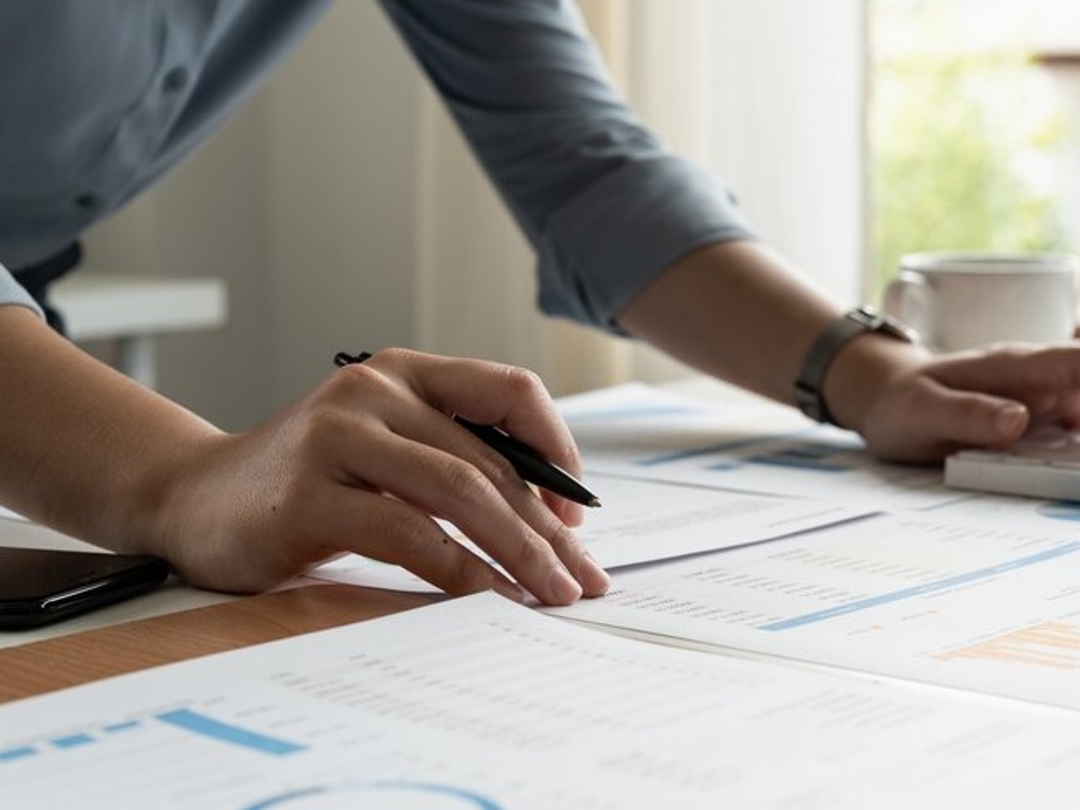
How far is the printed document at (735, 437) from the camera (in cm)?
106.7
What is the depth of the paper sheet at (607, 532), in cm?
85.2
